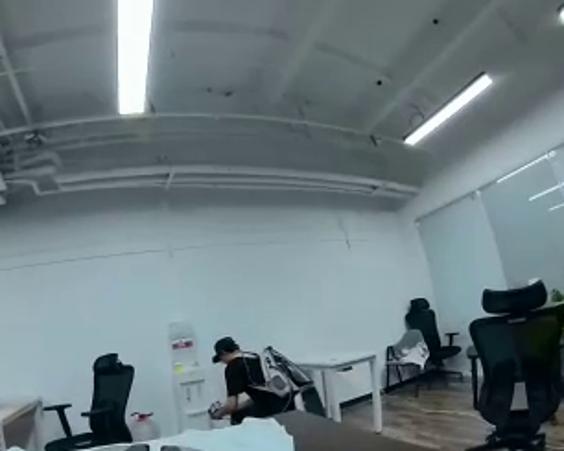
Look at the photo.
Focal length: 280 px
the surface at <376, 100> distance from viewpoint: 392 cm
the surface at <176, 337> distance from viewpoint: 226 cm
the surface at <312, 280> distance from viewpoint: 354 cm
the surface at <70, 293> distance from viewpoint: 205 cm
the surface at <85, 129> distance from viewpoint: 238 cm
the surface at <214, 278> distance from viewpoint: 289 cm
